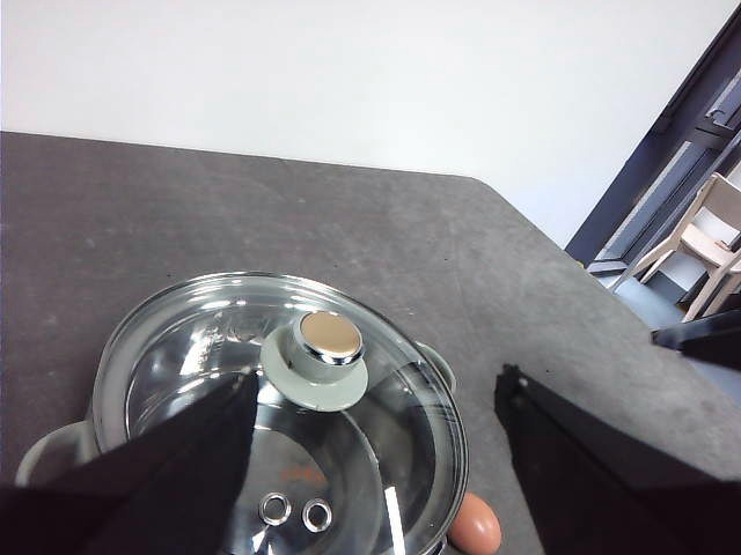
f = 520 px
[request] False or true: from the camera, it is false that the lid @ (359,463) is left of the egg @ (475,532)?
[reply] false
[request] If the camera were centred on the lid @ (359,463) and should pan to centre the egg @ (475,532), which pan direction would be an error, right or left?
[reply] left
